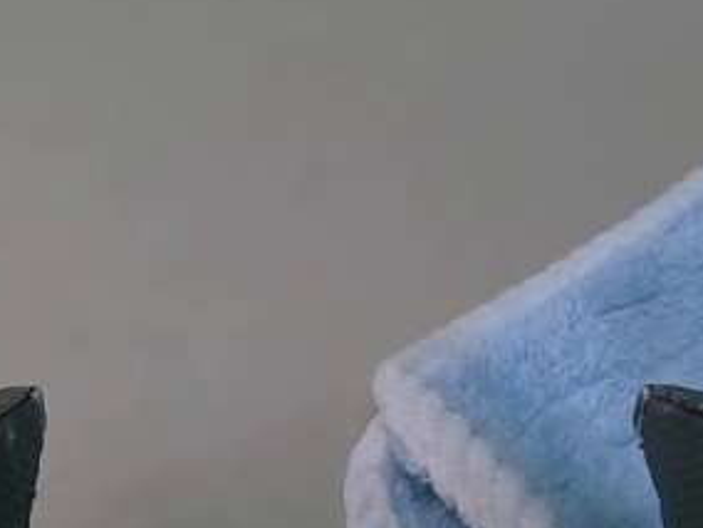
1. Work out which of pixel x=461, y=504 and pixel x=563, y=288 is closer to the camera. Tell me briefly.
Pixel x=461, y=504, it seems.
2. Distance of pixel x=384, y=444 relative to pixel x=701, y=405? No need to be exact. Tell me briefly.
I get 0.07 m.
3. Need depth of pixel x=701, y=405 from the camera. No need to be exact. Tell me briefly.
0.10 m or so.
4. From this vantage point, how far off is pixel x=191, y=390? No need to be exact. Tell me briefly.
I'd estimate 0.19 m.
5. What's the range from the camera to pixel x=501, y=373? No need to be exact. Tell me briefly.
Roughly 0.16 m from the viewpoint.
